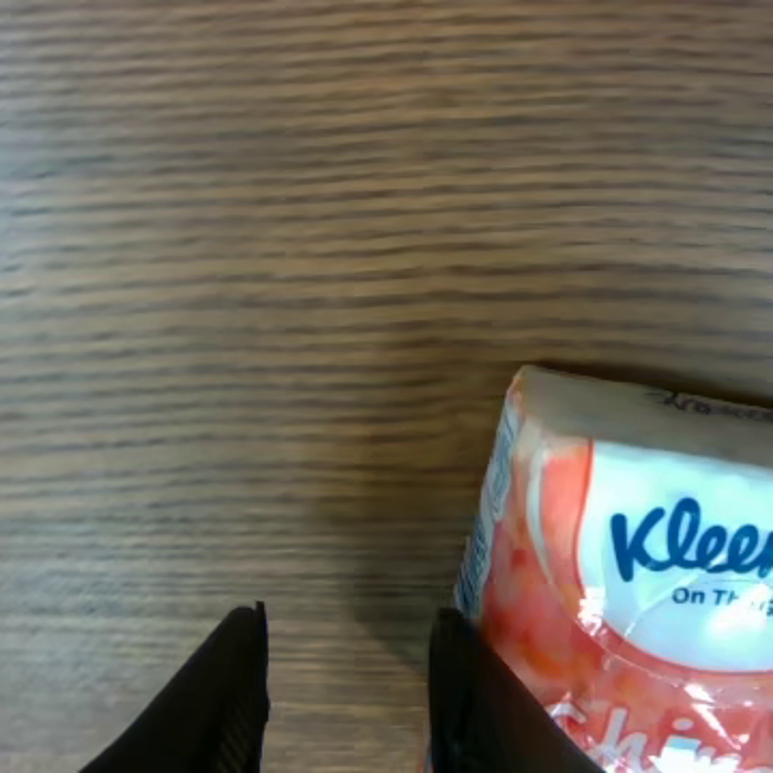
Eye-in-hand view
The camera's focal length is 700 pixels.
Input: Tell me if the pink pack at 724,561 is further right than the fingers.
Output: Yes
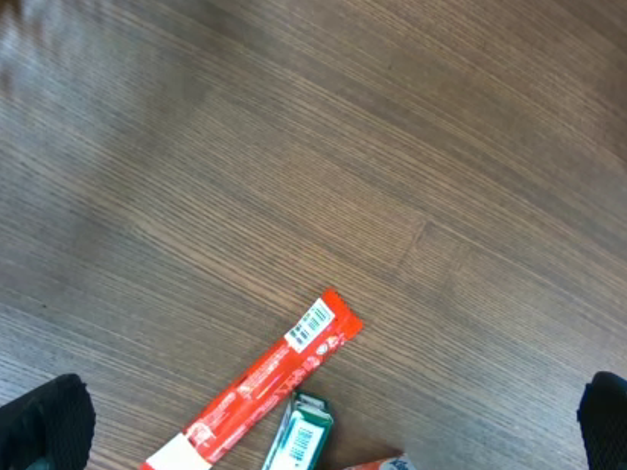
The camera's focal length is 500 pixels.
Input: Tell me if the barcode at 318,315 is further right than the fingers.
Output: No
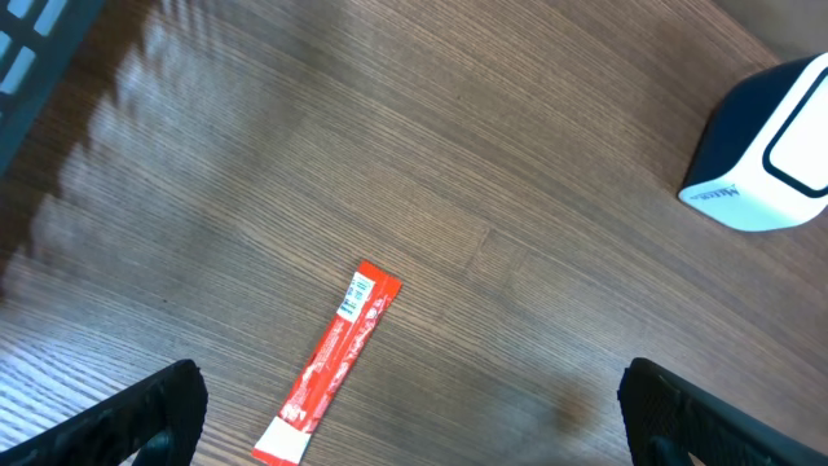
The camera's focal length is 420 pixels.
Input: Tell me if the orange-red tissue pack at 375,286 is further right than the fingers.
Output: No
